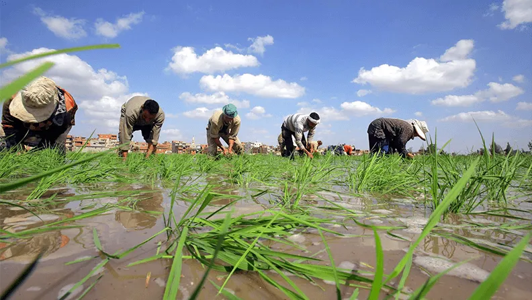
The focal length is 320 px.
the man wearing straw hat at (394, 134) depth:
4751 mm
